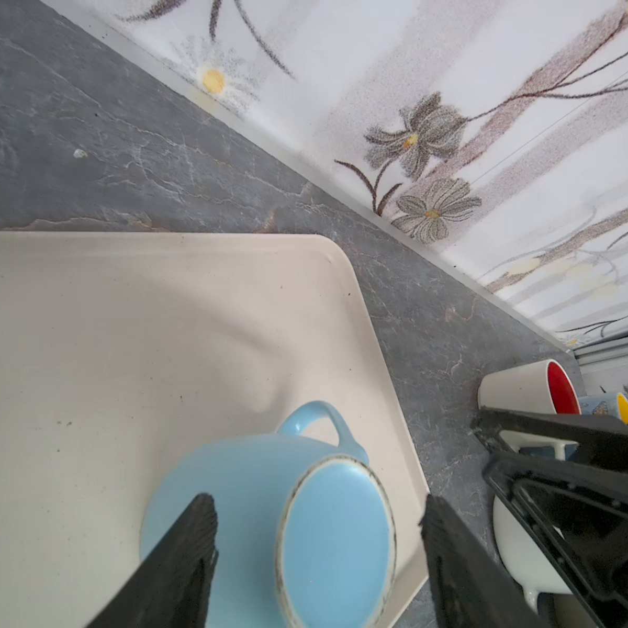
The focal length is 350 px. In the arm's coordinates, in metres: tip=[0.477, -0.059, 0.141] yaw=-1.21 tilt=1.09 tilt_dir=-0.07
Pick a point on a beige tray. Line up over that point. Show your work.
Beige tray: at (26, 367)
Where the gripper would land: (268, 512)
Gap right in the picture: about -0.074 m
Gap up in the picture: about 0.056 m
Picture right, in the arm's axes = (cos(yaw), sin(yaw)) = (cos(-1.21), sin(-1.21)) = (0.353, -0.936)
Picture up, in the arm's axes = (-sin(yaw), cos(yaw)) = (0.936, 0.353)
Move = gap right * picture right + gap up * picture up = -0.074 * (0.353, -0.936) + 0.056 * (0.936, 0.353) = (0.026, 0.089) m
Target = tip + move = (0.477, -0.059) + (0.026, 0.089) = (0.503, 0.030) m
Length of the move = sqrt(0.026^2 + 0.089^2) = 0.093 m
Already lined up (within 0.02 m)? 0.093 >= 0.02, so no
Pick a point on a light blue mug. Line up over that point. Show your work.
Light blue mug: at (292, 526)
Where the gripper would land: (268, 512)
Gap right in the picture: about 0.008 m
Gap up in the picture: about -0.004 m
Picture right, in the arm's axes = (cos(yaw), sin(yaw)) = (cos(-1.21), sin(-1.21)) = (0.353, -0.936)
Picture up, in the arm's axes = (-sin(yaw), cos(yaw)) = (0.936, 0.353)
Move = gap right * picture right + gap up * picture up = 0.008 * (0.353, -0.936) + (-0.004) * (0.936, 0.353) = (-0.001, -0.009) m
Target = tip + move = (0.477, -0.059) + (-0.001, -0.009) = (0.476, -0.068) m
Length of the move = sqrt((-0.001)^2 + (-0.009)^2) = 0.009 m
Already lined up (within 0.02 m)? 0.009 < 0.02, so yes
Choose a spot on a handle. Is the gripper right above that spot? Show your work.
Handle: at (316, 411)
Where the gripper would land: (268, 512)
Gap right in the picture: about 0.066 m
Gap up in the picture: about 0.049 m
Picture right, in the arm's axes = (cos(yaw), sin(yaw)) = (cos(-1.21), sin(-1.21)) = (0.353, -0.936)
Picture up, in the arm's axes = (-sin(yaw), cos(yaw)) = (0.936, 0.353)
Move = gap right * picture right + gap up * picture up = 0.066 * (0.353, -0.936) + 0.049 * (0.936, 0.353) = (0.069, -0.044) m
Target = tip + move = (0.477, -0.059) + (0.069, -0.044) = (0.546, -0.103) m
Length of the move = sqrt(0.069^2 + (-0.044)^2) = 0.082 m
Lined up (within 0.02 m)? 0.082 >= 0.02, so no
